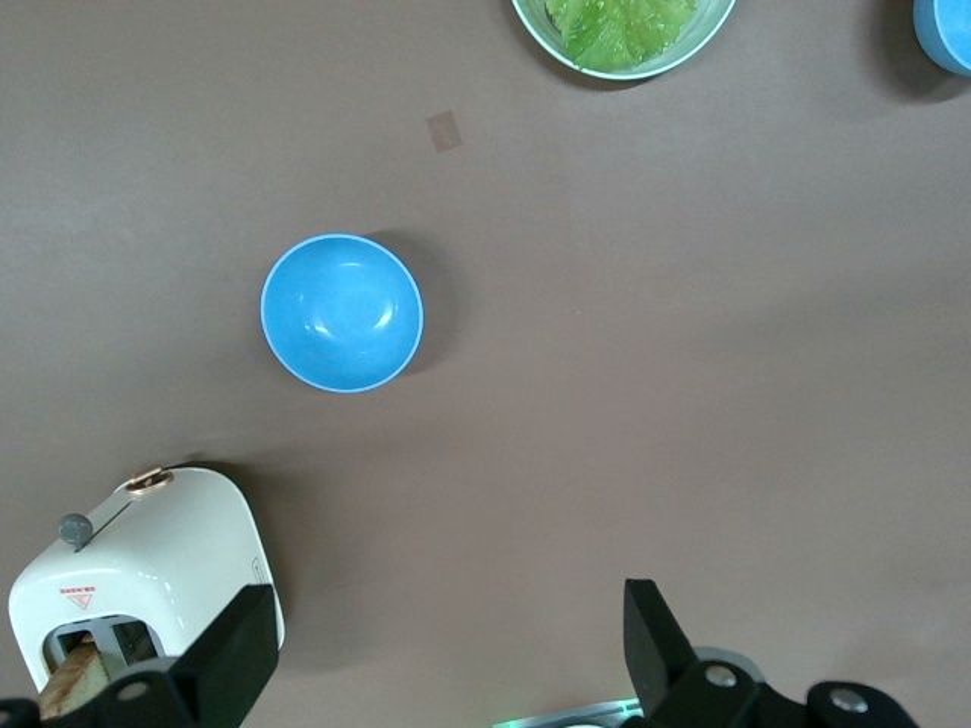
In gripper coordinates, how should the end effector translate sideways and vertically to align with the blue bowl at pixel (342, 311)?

left by 12.4 centimeters, then up by 8.3 centimeters

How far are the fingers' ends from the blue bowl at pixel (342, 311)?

about 40.4 centimeters

